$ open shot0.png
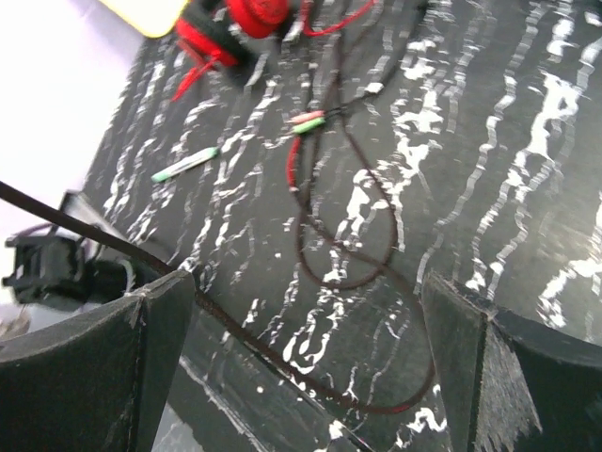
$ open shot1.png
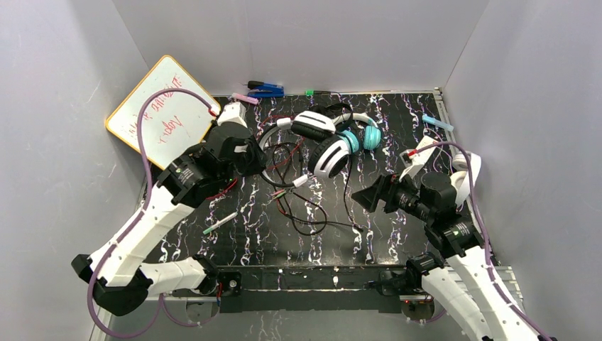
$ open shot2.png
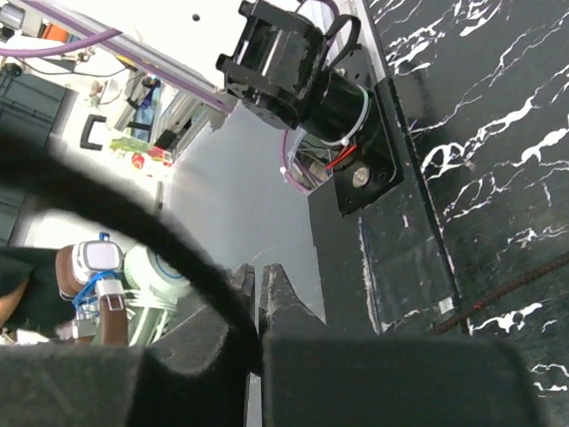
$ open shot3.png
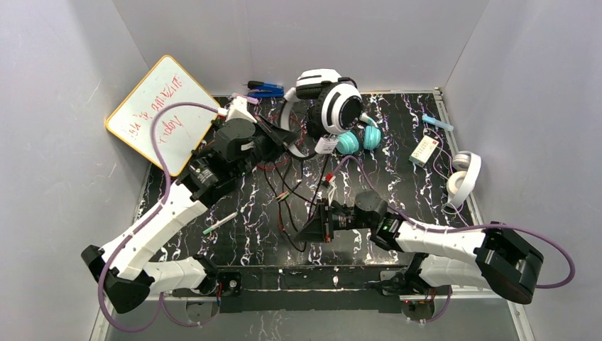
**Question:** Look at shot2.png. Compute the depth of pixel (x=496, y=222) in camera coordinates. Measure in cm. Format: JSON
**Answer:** {"value_cm": 28.1}

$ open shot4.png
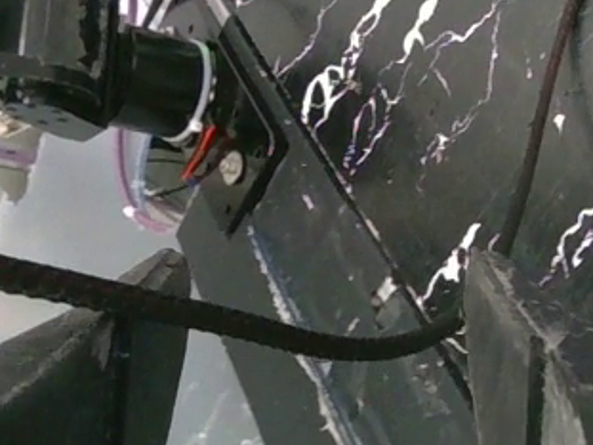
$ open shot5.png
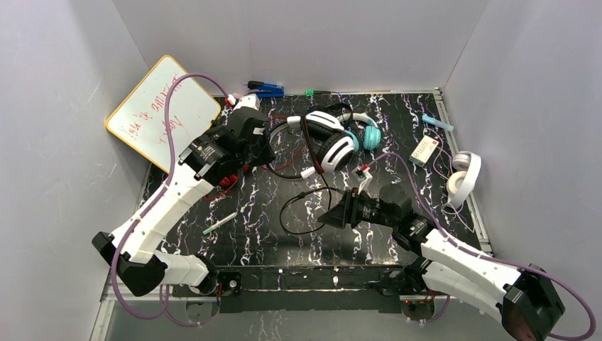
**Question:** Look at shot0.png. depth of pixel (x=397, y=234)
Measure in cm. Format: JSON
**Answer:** {"value_cm": 35.4}

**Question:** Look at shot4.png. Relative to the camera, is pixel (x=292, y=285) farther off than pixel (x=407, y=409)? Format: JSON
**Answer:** {"value": true}

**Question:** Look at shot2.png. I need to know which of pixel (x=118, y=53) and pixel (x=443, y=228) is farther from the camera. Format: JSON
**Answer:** {"value": "pixel (x=118, y=53)"}

